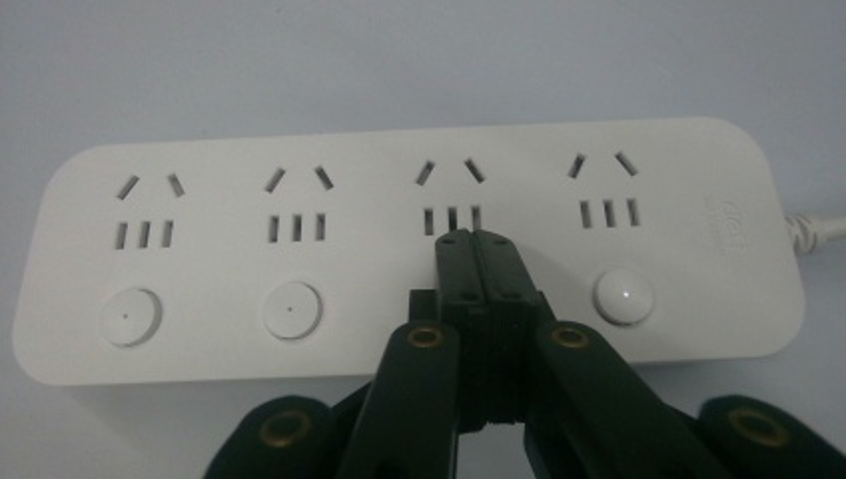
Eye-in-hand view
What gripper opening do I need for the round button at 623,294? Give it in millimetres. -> around 15 mm
